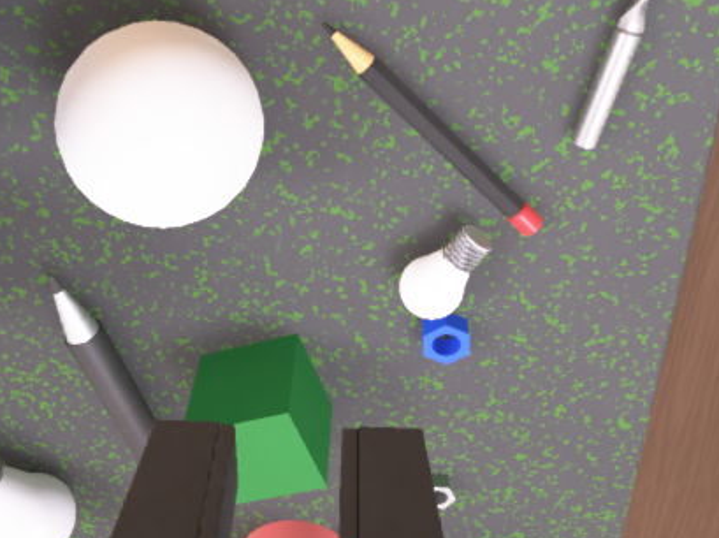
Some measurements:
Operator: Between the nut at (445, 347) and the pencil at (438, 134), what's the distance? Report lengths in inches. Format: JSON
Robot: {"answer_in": 4.2}
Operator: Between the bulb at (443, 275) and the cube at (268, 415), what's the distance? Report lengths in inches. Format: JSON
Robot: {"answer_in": 3.5}
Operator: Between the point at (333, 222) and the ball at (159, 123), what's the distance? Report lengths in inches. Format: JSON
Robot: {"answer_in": 4.3}
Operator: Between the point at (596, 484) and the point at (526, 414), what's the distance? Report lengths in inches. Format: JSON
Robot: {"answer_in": 2.5}
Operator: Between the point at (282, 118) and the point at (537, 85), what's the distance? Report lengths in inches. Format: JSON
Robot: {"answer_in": 3.6}
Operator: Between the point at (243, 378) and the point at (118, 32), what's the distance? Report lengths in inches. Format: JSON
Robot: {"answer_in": 6.3}
